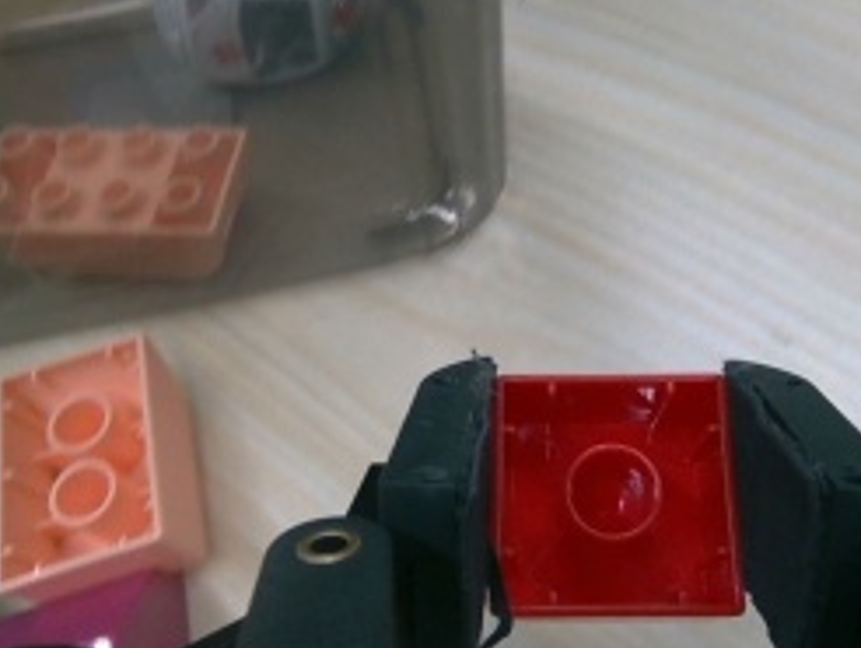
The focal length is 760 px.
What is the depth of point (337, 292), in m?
0.194
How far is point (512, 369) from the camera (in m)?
0.182
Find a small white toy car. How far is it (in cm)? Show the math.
Pixel: (264, 12)
Edge pixels: (155, 19), (365, 19)
Apparent span = 365 − 155 = 210 px
Real span ≈ 5.5 cm
Distance = focal length × real span ÷ apparent span = 760 × 5.5 ÷ 210 = 19.9 cm
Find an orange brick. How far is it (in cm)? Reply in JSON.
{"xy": [85, 464], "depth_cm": 15.2}
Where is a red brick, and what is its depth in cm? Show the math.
Pixel: (614, 495)
Edge pixels: (617, 376), (617, 614)
Apparent span = 614 − 376 = 238 px
Real span ≈ 3.1 cm
Distance = focal length × real span ÷ apparent span = 760 × 3.1 ÷ 238 = 9.9 cm
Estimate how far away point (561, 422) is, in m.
0.106
